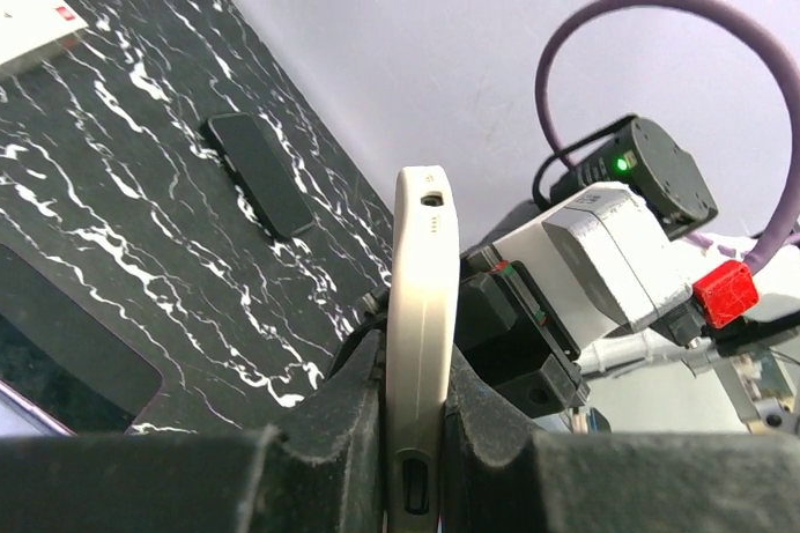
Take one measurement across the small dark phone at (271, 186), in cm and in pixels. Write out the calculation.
Physical size ≈ 15.1 cm
Edge pixels: (227, 114), (300, 233)
Size in pixels = √((300 − 227)² + (233 − 114)²) = 140 px
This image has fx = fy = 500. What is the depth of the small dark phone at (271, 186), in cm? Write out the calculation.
Distance = focal length × physical size ÷ size in pixels = 500 × 15.1 ÷ 140 = 53.9 cm
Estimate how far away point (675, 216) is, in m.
0.214
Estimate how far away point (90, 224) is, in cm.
38.2
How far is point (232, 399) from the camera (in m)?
0.422
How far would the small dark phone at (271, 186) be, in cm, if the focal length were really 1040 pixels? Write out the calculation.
Distance = focal length × physical size ÷ size in pixels = 1040 × 15.1 ÷ 140 = 112.2 cm
